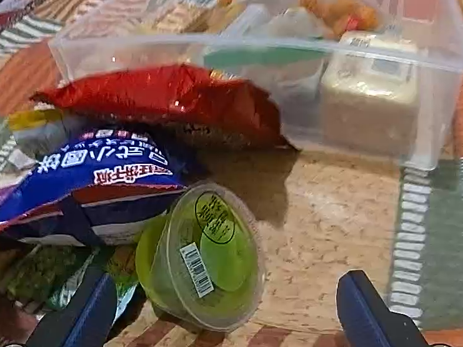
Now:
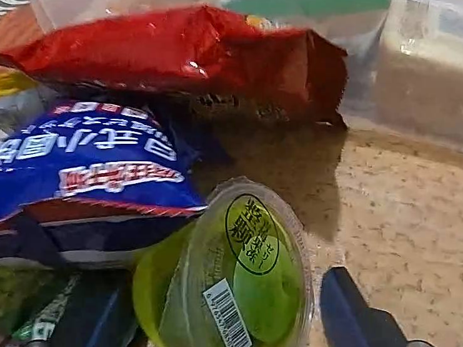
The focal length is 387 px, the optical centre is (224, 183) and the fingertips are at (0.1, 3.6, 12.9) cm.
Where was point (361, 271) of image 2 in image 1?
[301, 251]
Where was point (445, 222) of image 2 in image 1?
[371, 217]
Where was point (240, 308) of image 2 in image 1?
[205, 263]
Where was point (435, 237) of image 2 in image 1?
[362, 228]
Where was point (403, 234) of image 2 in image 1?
[336, 226]
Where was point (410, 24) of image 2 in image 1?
[347, 67]
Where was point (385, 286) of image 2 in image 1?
[318, 261]
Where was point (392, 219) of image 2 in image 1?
[328, 215]
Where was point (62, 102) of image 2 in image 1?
[87, 130]
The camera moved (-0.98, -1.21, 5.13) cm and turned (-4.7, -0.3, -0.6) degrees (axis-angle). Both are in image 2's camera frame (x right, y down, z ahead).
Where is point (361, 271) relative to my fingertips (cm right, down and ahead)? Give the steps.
Match in image 1: (301, 251)
Lens distortion: too large to triangulate
Depth by eye ≈ 11.8 cm
Right of the camera ≈ 4.5 cm
Down from the camera ≈ 2.9 cm
Offset = (right, down, depth) − fingertips = (4.5, 2.9, 11.8) − (0.1, 3.6, 12.9) = (4.4, -0.7, -1.1) cm
If I closed now, would that point be between the fingertips? maybe
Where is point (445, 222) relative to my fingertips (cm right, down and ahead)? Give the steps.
Match in image 1: (371, 217)
Lens distortion: too large to triangulate
Depth by eye ≈ 12.5 cm
Right of the camera ≈ 8.1 cm
Down from the camera ≈ 1.5 cm
Offset = (right, down, depth) − fingertips = (8.1, 1.5, 12.5) − (0.1, 3.6, 12.9) = (8.0, -2.1, -0.4) cm
If I closed now, would that point be between the fingertips? no
